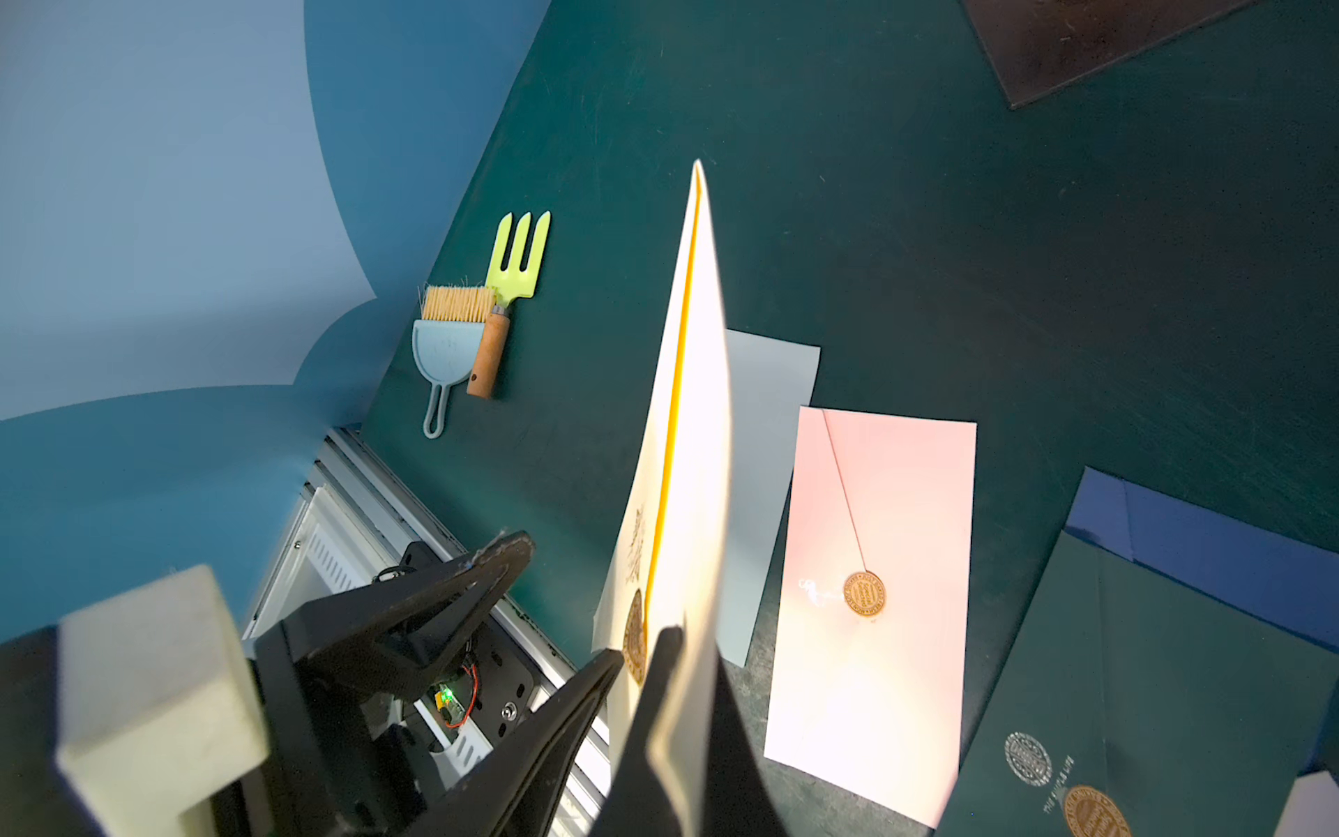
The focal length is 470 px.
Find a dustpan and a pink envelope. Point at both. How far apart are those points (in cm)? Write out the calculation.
Dustpan: pixel (443, 341), depth ≈ 51.9 cm
Pink envelope: pixel (867, 675), depth ≈ 30.0 cm
Offset in the image plane ≈ 43.7 cm
Depth offset = 51.9 - 30.0 = 21.9 cm
Distance = √(offset in the image plane² + depth offset²) = √(43.7² + 21.9²) = 48.9 cm
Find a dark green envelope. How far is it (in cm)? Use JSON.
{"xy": [1160, 702], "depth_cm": 24.2}
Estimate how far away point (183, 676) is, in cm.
8.2
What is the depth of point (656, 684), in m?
0.08
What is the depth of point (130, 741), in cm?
7.7
